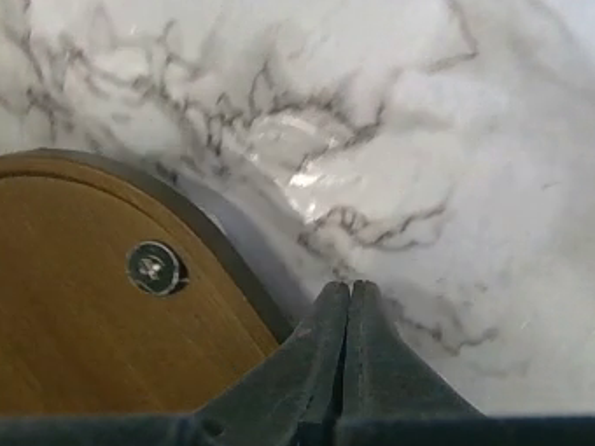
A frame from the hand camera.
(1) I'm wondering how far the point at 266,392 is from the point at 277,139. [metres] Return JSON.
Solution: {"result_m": 0.084}
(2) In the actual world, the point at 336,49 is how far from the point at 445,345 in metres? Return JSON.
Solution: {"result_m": 0.074}
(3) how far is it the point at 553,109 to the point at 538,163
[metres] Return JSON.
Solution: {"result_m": 0.012}
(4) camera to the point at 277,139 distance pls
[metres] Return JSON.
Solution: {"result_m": 0.162}
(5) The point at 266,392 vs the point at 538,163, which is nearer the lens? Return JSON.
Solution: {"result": "point at 266,392"}
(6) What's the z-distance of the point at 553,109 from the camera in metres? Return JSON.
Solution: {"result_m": 0.144}
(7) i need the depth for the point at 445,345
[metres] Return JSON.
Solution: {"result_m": 0.162}
